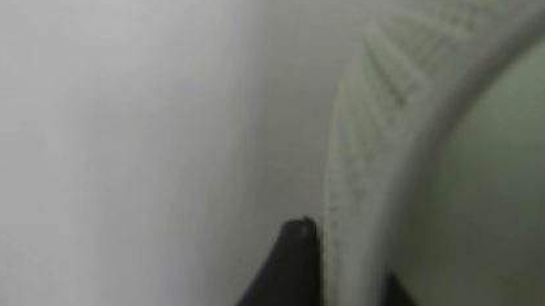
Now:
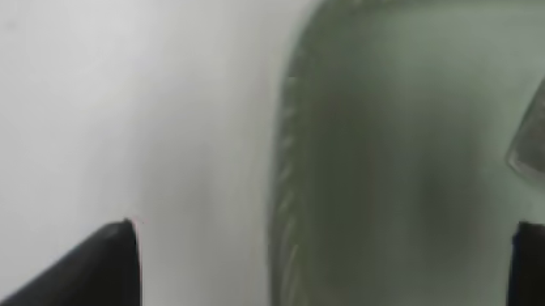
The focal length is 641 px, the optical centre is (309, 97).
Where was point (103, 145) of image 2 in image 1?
out of view
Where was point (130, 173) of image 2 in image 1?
out of view
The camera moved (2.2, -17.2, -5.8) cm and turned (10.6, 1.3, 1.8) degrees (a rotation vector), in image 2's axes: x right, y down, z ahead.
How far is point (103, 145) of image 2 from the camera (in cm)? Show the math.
In image 1: out of view, so can't triangulate
Depth by eye ≈ 24.0 cm
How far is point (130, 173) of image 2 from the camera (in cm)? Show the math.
In image 1: out of view, so can't triangulate
Depth by eye ≈ 24.2 cm
